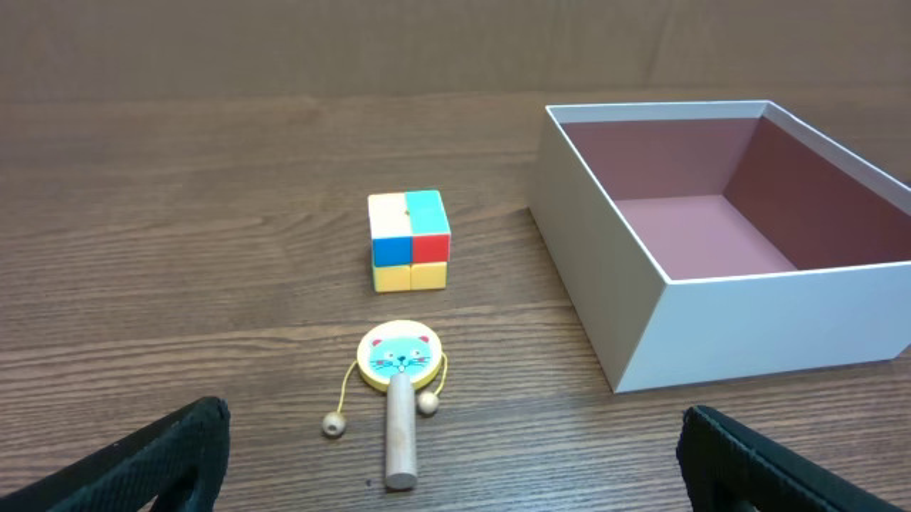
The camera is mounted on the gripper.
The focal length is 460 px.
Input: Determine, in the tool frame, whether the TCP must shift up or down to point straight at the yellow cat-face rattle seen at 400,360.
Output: down
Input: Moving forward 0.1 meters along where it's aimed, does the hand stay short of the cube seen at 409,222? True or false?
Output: True.
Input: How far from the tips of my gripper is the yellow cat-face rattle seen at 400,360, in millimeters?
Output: 175
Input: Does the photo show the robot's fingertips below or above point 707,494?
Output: Above.
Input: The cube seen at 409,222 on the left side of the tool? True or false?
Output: True.
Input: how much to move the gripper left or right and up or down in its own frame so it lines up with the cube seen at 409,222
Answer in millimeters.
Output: left by 30, down by 39
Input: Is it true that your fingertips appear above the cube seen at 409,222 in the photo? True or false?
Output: False.
